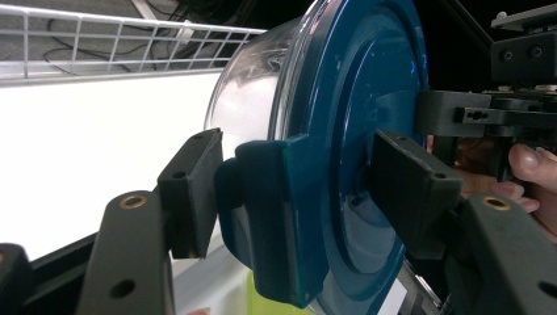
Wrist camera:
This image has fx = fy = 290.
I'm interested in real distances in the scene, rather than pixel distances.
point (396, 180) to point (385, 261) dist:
88 mm.
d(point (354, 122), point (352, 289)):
75 mm.
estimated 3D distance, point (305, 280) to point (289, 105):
53 mm.
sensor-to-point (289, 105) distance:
90 mm.
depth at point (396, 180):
93 mm.
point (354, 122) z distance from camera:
107 mm.
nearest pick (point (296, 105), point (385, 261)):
Point (296, 105).
